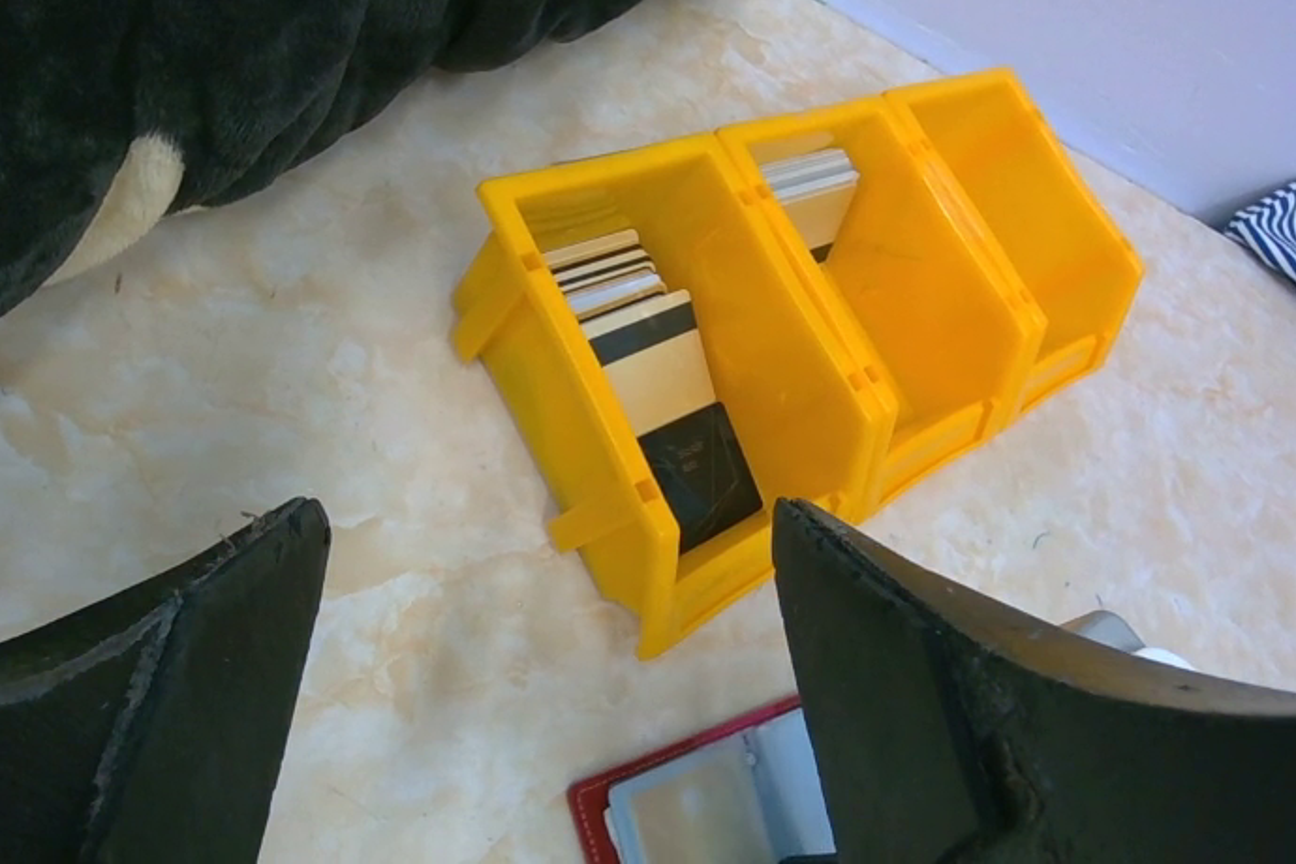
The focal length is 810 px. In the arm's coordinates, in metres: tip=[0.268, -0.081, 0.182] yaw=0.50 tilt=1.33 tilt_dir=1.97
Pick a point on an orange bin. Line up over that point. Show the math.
Orange bin: pixel (789, 357)
Where the gripper would land: (368, 651)
Error right in the picture ≈ 0.151 m
Error up in the picture ≈ 0.118 m
Picture right, in the arm's axes = (cos(yaw), sin(yaw)) = (cos(0.50), sin(0.50)) = (0.878, 0.479)
Picture up, in the arm's axes = (-sin(yaw), cos(yaw)) = (-0.479, 0.878)
Move = error right × picture right + error up × picture up = 0.151 × (0.878, 0.479) + 0.118 × (-0.479, 0.878) = (0.076, 0.176) m
Goal = tip + move = (0.268, -0.081) + (0.076, 0.176) = (0.344, 0.095) m
Length of the move = √(0.076² + 0.176²) = 0.192 m
Lined up before the move (within 0.02 m)? 0.192 ≥ 0.02, so no
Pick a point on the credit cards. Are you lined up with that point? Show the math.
Credit cards: pixel (658, 365)
Where the gripper would land: (368, 651)
Error right in the picture ≈ 0.109 m
Error up in the picture ≈ 0.123 m
Picture right, in the arm's axes = (cos(yaw), sin(yaw)) = (cos(0.50), sin(0.50)) = (0.878, 0.479)
Picture up, in the arm's axes = (-sin(yaw), cos(yaw)) = (-0.479, 0.878)
Move = error right × picture right + error up × picture up = 0.109 × (0.878, 0.479) + 0.123 × (-0.479, 0.878) = (0.037, 0.160) m
Goal = tip + move = (0.268, -0.081) + (0.037, 0.160) = (0.305, 0.079) m
Length of the move = √(0.037² + 0.160²) = 0.164 m
Lined up (within 0.02 m)? 0.164 ≥ 0.02, so no
